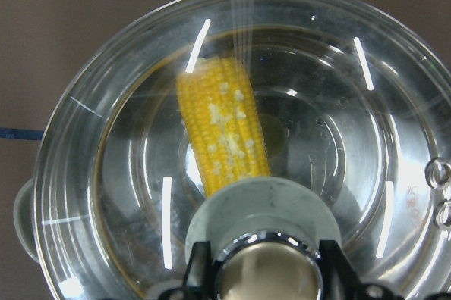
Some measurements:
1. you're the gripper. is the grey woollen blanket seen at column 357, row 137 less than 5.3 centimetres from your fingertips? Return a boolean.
Not in the image
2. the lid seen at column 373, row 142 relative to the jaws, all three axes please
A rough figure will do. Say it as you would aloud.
Nine centimetres right, four centimetres up, ten centimetres forward
